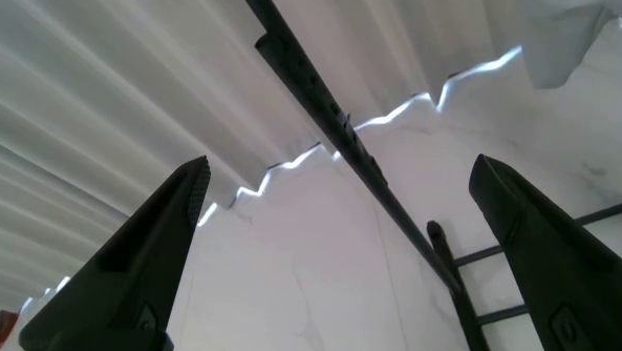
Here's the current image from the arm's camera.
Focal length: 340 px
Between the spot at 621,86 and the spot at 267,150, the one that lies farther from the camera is the spot at 267,150.
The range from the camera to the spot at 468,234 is 85.3 centimetres.
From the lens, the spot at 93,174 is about 128.4 centimetres away.
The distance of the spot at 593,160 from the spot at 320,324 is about 79.2 centimetres.
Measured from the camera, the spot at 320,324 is 93.1 centimetres away.
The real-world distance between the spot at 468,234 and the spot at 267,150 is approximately 80.0 centimetres.
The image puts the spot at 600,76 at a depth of 89.6 centimetres.
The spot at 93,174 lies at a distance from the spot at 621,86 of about 168.9 centimetres.
